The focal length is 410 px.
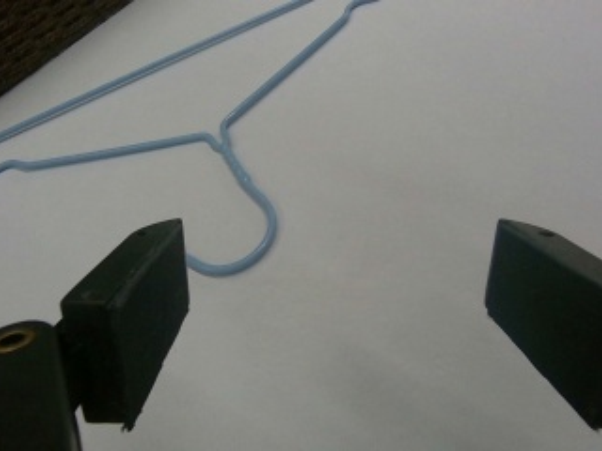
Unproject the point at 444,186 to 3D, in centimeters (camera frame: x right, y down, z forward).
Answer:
(6.9, -1.9, 19.8)

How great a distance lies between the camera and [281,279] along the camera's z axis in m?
0.187

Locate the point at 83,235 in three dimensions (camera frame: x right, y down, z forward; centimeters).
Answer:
(-12.1, 0.6, 22.6)

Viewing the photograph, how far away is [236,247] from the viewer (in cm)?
20.1

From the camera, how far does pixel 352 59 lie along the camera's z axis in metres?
0.268

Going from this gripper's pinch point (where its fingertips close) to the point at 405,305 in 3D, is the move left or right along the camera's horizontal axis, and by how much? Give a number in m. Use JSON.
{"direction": "right", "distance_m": 0.035}

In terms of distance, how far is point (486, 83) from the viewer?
232 millimetres

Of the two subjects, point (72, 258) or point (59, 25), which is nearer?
point (72, 258)

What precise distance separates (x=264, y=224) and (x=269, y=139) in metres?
0.060

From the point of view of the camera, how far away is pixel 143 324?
0.238 ft

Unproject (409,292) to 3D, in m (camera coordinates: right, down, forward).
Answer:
(0.045, 0.028, 0.171)

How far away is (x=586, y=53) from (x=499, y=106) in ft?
0.210

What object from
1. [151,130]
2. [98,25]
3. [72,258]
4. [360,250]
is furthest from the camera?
[98,25]

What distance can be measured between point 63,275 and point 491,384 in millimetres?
207

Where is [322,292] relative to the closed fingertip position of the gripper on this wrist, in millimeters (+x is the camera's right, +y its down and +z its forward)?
(1, 23, 67)

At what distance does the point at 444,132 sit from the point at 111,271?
0.191m

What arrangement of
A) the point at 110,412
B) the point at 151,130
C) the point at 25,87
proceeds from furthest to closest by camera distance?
the point at 25,87, the point at 151,130, the point at 110,412

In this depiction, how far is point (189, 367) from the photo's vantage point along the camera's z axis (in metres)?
0.171

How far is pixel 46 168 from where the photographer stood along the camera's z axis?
26.6cm

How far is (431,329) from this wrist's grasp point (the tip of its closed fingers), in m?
0.074

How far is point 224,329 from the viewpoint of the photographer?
0.178 metres

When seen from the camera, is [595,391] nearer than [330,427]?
Yes

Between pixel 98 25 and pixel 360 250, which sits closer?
pixel 360 250

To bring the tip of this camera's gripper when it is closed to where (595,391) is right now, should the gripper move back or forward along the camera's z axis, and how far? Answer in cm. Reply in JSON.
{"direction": "back", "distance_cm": 4.3}

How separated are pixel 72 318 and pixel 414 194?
0.545 ft

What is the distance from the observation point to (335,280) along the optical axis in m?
0.181

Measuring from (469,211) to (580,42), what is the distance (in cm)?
14.0
